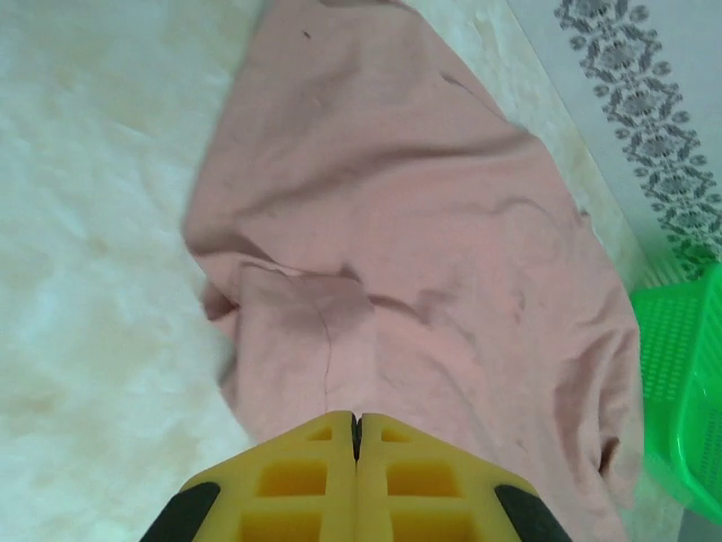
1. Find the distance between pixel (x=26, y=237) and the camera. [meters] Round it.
0.21 meters
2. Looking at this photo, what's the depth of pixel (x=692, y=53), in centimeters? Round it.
40 centimeters
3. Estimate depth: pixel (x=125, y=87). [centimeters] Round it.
24 centimeters
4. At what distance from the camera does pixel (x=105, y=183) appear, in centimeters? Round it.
24 centimeters
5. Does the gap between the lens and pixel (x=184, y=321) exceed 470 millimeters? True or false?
False
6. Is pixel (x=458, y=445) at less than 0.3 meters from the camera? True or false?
False
